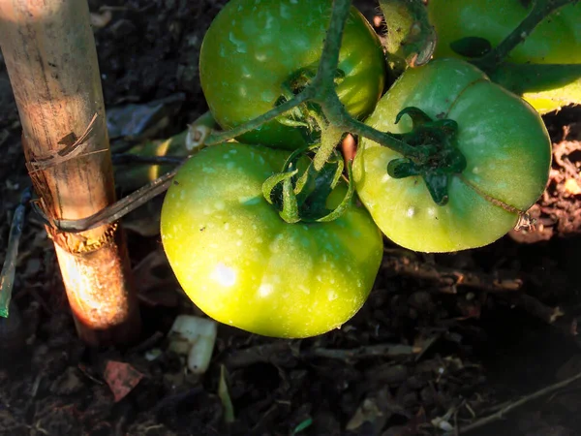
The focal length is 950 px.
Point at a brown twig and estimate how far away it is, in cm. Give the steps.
Location: (448, 274)
Endpoints: (383, 261), (520, 288)
Size in pixels = √((520 − 383)² + (288 − 261)²) = 140 px
Physical size ≈ 6.1 cm
Depth = focal length × physical size / size in pixels = 950 × 6.1 / 140 = 41.4 cm
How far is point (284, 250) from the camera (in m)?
0.298
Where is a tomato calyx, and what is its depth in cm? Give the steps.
Location: (431, 153)
Endpoints: (417, 108), (443, 204)
Size in pixels = √((443 − 417)² + (204 − 108)²) = 99 px
Physical size ≈ 3.0 cm
Depth = focal length × physical size / size in pixels = 950 × 3.0 / 99 = 28.8 cm
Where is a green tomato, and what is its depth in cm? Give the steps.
Location: (263, 248)
Endpoints: (168, 192), (360, 304)
Size in pixels = √((360 − 168)² + (304 − 192)²) = 222 px
Physical size ≈ 7.1 cm
Depth = focal length × physical size / size in pixels = 950 × 7.1 / 222 = 30.4 cm
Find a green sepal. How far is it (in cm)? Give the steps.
Location: (344, 201)
Endpoints: (327, 222), (351, 163)
Size in pixels = √((351 − 327)² + (222 − 163)²) = 64 px
Physical size ≈ 2.0 cm
Depth = focal length × physical size / size in pixels = 950 × 2.0 / 64 = 29.7 cm
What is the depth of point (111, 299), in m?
0.375
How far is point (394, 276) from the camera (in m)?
0.419
